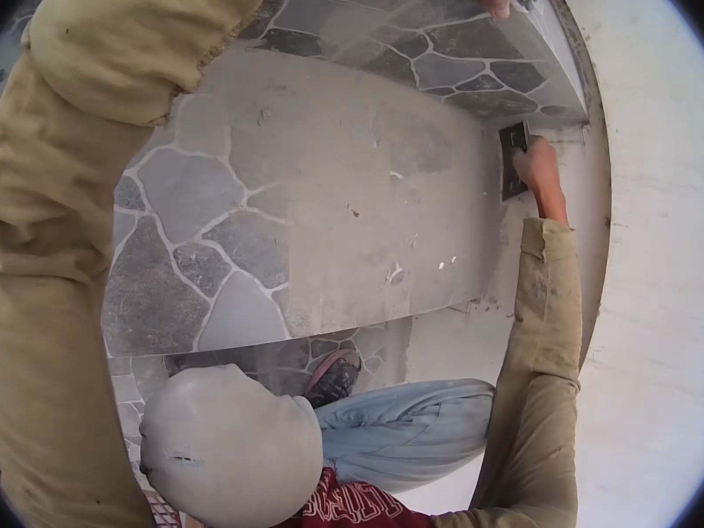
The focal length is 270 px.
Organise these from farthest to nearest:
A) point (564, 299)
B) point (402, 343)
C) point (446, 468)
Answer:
point (402, 343)
point (446, 468)
point (564, 299)

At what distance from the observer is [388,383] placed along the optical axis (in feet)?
2.35

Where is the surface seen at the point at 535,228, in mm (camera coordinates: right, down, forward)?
(253, -48, 311)

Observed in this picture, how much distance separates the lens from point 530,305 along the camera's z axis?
1.017 feet

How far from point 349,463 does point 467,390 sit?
0.687 feet

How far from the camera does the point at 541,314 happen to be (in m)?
0.29

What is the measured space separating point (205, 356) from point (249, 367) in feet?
0.36

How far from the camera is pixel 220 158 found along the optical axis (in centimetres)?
23.2

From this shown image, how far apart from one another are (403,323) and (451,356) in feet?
0.57

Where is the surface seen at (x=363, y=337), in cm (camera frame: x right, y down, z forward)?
(3.0, 18.4, 66.7)

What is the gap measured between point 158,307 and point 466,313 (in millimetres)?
556

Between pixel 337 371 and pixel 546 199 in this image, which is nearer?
pixel 546 199

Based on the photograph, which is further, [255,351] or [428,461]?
[255,351]

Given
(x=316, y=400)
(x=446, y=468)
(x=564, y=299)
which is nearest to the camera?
(x=564, y=299)

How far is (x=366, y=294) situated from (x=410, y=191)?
15.5cm

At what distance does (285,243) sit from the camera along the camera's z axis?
28.5 cm

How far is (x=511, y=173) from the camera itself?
411mm

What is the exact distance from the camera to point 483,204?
1.562ft

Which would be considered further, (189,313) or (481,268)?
(481,268)

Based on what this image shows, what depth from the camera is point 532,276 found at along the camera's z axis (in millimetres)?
317

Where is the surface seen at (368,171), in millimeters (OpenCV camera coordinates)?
(21, -116, 327)

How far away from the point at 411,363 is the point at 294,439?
2.035 feet

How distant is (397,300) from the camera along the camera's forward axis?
38.5 centimetres
